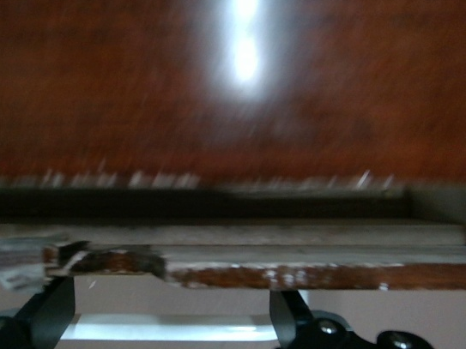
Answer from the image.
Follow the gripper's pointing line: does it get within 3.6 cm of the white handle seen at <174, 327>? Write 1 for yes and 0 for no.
0

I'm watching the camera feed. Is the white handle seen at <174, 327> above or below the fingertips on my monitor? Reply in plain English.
The white handle seen at <174, 327> appears below the fingertips in the frame.

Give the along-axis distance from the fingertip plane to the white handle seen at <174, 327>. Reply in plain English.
Only counting the approach direction, the white handle seen at <174, 327> is forward of the fingertip plane by 1.7 in.

